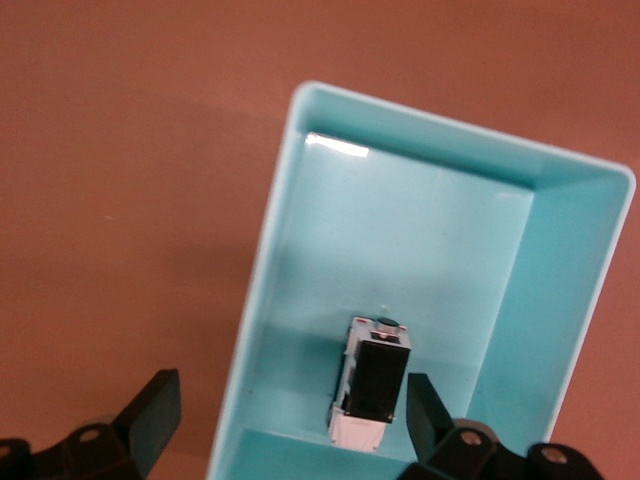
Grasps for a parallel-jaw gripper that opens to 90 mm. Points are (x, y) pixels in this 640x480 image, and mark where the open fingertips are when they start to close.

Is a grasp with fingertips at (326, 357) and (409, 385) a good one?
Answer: Yes

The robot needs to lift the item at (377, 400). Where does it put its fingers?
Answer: [[327, 370], [404, 396]]

